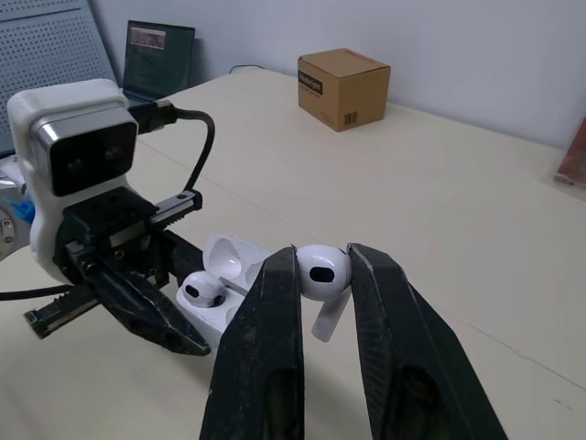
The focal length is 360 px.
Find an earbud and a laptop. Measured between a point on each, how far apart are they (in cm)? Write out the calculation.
Earbud: at (204, 291), depth ≈ 13.9 cm
Laptop: at (159, 49), depth ≈ 108.2 cm
Difference across the image ≈ 66.6 cm
Depth difference = 108.2 − 13.9 = 94.3 cm
Total distance = √(difference across the image² + depth difference²) = √(66.6² + 94.3²) = 115.4 cm
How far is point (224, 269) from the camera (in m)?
0.149
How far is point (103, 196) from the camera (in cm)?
19.7
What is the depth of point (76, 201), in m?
0.188
